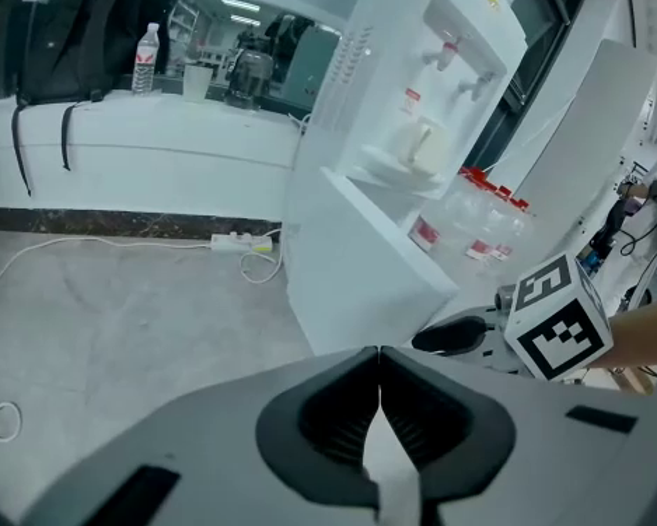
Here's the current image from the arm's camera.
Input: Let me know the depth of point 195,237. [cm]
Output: 65.7
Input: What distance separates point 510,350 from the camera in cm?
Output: 13.1
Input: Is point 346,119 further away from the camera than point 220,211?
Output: No.
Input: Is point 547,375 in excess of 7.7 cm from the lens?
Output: Yes.
